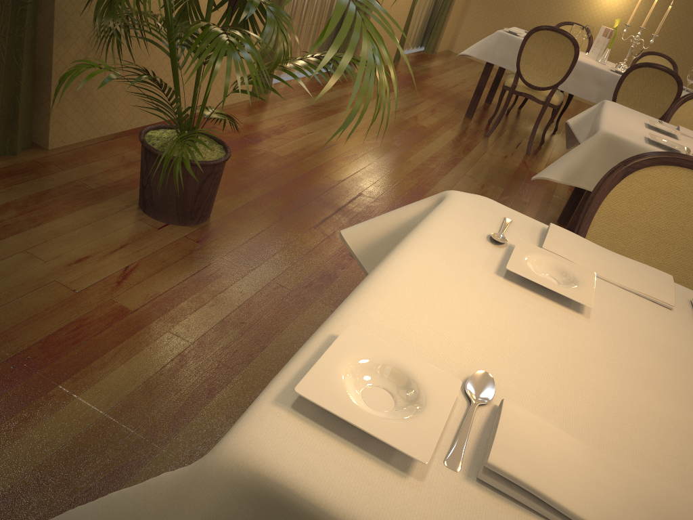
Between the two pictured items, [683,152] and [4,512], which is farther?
[683,152]

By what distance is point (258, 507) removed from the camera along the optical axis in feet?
1.90

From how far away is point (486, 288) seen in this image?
1.02m

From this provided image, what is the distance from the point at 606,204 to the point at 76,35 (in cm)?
213

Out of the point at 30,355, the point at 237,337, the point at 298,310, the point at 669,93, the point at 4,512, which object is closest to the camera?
the point at 4,512

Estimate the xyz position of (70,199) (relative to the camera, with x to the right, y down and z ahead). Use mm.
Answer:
(-1060, -233, 2306)

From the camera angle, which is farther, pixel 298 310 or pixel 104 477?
pixel 298 310

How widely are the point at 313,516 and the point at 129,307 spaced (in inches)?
57.9

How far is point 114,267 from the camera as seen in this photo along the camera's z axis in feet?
6.64

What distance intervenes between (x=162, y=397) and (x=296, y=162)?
1916 mm

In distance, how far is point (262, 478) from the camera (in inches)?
22.6

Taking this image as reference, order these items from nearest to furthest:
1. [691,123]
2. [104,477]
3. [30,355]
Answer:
[104,477] < [30,355] < [691,123]

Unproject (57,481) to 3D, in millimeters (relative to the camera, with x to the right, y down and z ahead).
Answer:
(-634, 487, 1319)

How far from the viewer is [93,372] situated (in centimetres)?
161

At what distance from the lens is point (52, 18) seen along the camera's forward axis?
7.64 ft

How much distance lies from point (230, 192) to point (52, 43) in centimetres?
92

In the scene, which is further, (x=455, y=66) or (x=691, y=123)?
(x=455, y=66)

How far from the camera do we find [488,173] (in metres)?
4.13

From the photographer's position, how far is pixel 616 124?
9.14 ft

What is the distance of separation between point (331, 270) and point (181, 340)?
78 cm

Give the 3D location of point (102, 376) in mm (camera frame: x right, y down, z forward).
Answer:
(-654, 311, 1609)

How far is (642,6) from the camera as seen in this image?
7.42 meters

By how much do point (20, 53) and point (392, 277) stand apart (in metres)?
2.03
